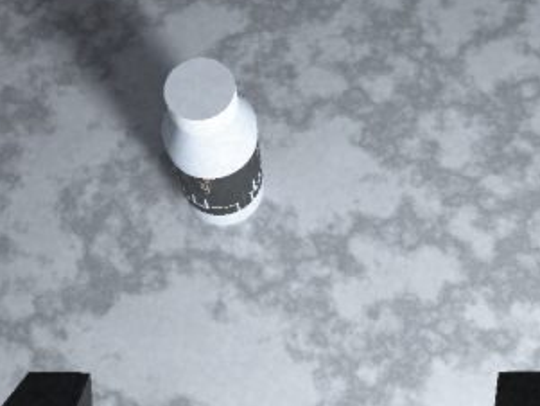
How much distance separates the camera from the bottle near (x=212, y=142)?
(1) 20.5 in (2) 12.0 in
2
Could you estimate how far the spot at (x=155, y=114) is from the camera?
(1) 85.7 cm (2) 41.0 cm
2
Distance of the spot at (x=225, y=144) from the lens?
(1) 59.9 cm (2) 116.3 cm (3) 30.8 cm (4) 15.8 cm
3
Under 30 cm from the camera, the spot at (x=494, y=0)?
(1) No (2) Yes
1
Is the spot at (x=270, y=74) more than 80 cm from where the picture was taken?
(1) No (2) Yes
1
